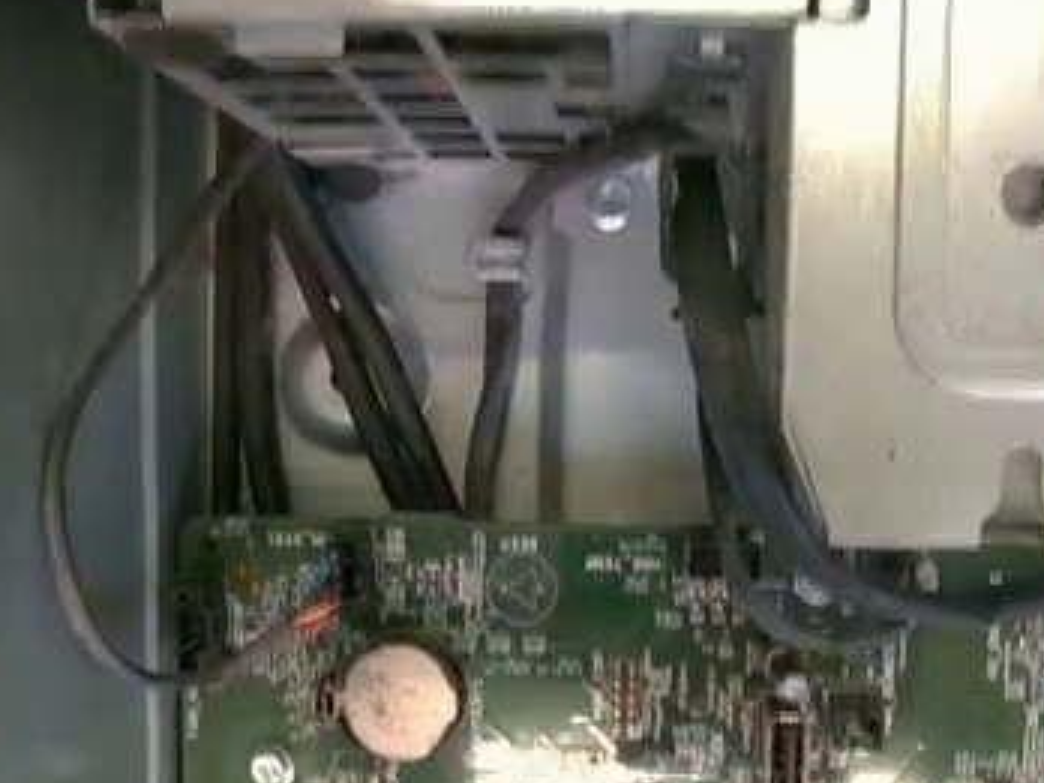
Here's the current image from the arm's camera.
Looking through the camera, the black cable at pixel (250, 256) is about 0.22 m away.
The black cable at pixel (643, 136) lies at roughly 0.17 m from the camera.
